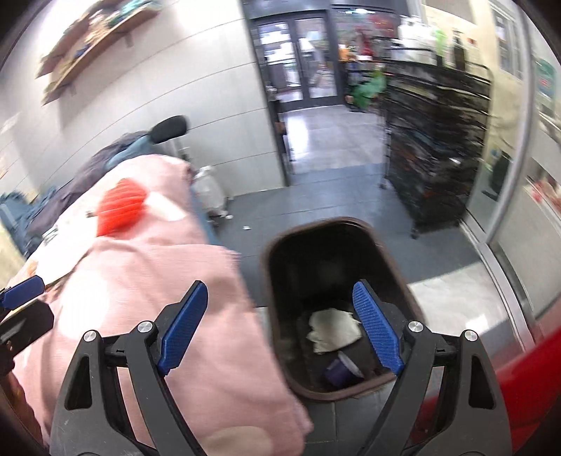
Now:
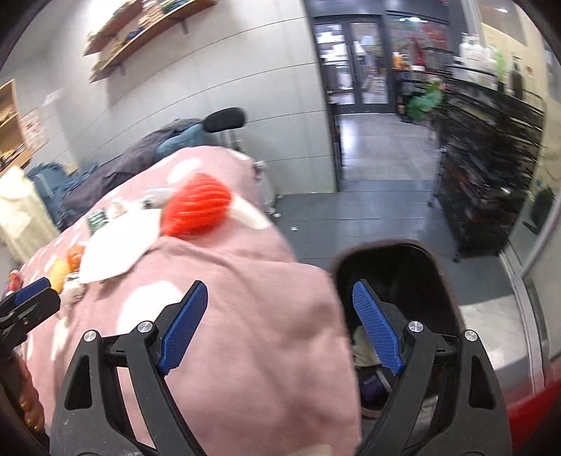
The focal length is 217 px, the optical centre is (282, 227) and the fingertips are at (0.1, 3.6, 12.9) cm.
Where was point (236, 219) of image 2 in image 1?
[152, 214]
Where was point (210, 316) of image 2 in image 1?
[120, 295]
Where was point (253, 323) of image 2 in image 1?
[156, 299]
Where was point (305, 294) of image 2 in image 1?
[202, 270]
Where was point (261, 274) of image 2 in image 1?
[161, 255]
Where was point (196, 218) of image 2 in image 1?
[116, 216]
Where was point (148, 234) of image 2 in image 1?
[87, 239]
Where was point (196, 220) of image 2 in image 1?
[116, 218]
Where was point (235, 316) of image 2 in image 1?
[140, 293]
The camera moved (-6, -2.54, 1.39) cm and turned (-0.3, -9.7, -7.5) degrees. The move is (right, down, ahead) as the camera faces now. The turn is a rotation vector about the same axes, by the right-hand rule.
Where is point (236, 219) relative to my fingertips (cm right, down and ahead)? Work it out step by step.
Same point in image 1: (152, 214)
Lens distortion: too large to triangulate
Depth ~ 23.4 cm
Right of the camera = (x - centre x) * depth / focal length = (236 - 282) * 23.4 / 217 = -5.0 cm
Down from the camera = (y - centre y) * depth / focal length = (219 - 227) * 23.4 / 217 = -0.9 cm
From the fingertips = (right, down, depth) - fingertips = (-5.0, -0.9, 23.4) - (0.1, 3.6, 12.9) = (-5.1, -4.5, 10.5) cm
Between the fingers? no
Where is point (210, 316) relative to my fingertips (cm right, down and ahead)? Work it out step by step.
Same point in image 1: (120, 295)
Lens distortion: large, but it has little effect on this depth
Corrected for the turn = (120, 295) rotated by (0.3, 9.7, 7.5) degrees = (165, 270)
Shift in y = 270 - 316 = -46 px
Pixels from centre = 270 - 227 = 43 px
Depth = (focal length * move down - pixels from centre * move ahead) / shift = (217 * (-2.54) - 43 * 1.39) / (-46) = (-551.18 - 59.77) / (-46) = -610.95 / (-46) = 13.3 cm
Right of the camera ~ -4.9 cm
Down from the camera ~ 6.1 cm
From the fingertips = (right, down, depth) - fingertips = (-4.9, 6.1, 13.3) - (0.1, 3.6, 12.9) = (-5.0, 2.5, 0.4) cm
Between the fingers? no
